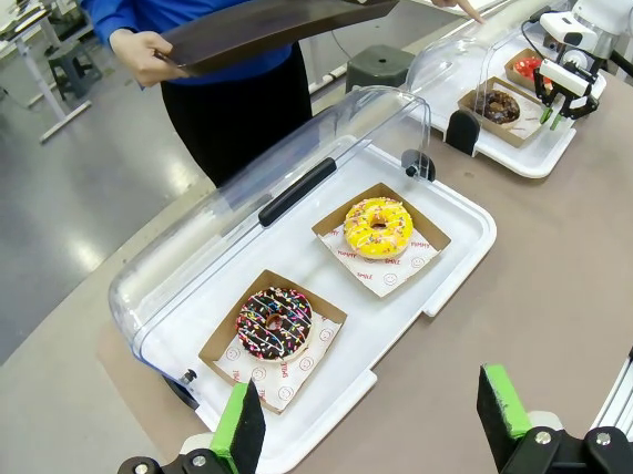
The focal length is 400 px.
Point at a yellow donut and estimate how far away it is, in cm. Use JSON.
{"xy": [378, 224], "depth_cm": 54.6}
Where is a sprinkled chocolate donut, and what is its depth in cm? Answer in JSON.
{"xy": [274, 321], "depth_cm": 46.6}
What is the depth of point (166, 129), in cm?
212.4
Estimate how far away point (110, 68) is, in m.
2.654
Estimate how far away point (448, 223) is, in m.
0.564
